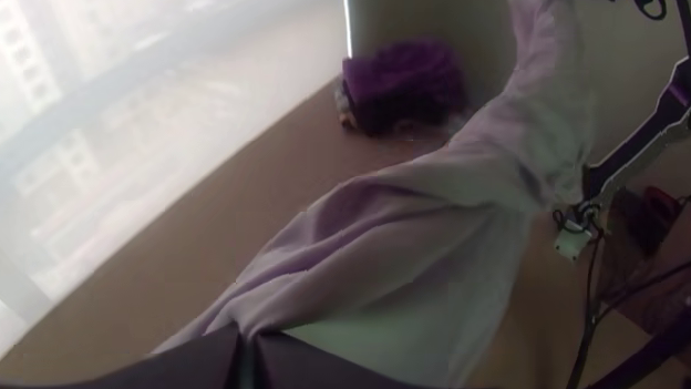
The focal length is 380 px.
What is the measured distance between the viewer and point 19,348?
0.44 metres

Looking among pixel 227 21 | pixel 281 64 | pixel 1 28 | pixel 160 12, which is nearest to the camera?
pixel 1 28

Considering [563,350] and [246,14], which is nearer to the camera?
[563,350]

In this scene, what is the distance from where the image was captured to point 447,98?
2.608 ft

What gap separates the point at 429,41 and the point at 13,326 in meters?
1.20

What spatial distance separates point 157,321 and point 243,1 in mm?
793

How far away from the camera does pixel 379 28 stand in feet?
4.32

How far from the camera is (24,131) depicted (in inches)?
20.84

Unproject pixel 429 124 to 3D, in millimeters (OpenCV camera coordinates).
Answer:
(188, -152, 820)

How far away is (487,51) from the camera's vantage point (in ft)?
4.21

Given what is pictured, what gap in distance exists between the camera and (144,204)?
2.800 ft

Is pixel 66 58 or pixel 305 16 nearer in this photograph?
pixel 66 58

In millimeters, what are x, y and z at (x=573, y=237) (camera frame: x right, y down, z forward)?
(443, 65, 634)

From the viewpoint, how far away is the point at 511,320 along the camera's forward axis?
52.6 cm

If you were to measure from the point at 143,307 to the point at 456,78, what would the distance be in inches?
29.57

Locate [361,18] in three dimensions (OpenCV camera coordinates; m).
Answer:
(0.090, -0.641, 1.302)

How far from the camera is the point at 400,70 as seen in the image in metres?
0.83

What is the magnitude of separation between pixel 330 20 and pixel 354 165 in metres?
0.69

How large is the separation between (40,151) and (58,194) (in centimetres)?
11.2

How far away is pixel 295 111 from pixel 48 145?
0.56 m

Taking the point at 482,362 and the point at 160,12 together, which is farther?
the point at 160,12

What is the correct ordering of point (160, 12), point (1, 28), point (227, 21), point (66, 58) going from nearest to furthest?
point (1, 28), point (66, 58), point (160, 12), point (227, 21)

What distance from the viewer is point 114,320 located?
1.641 ft
